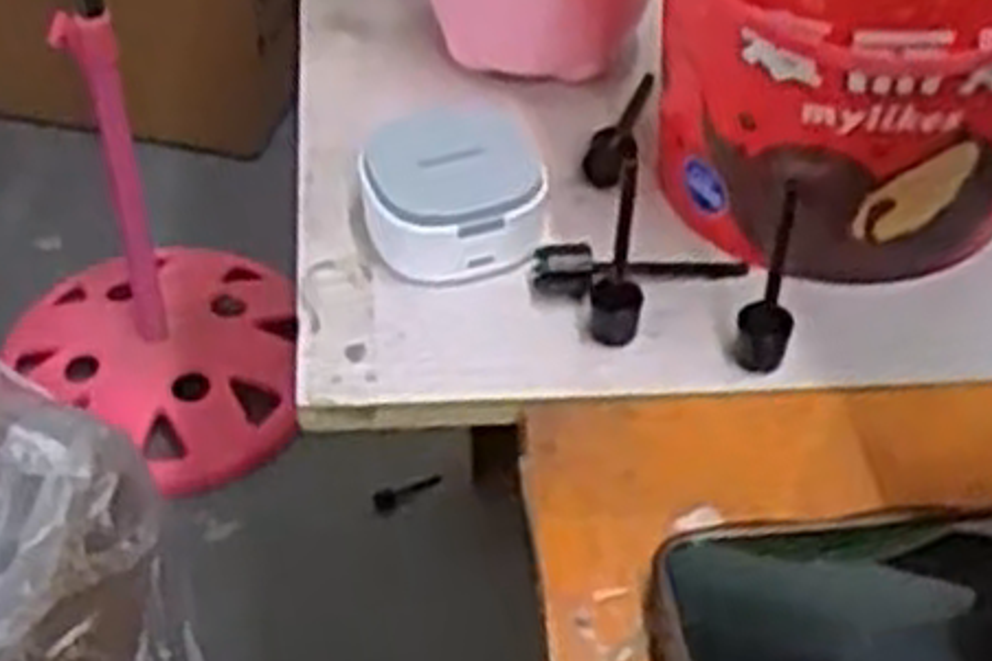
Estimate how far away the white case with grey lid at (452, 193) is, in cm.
49.2
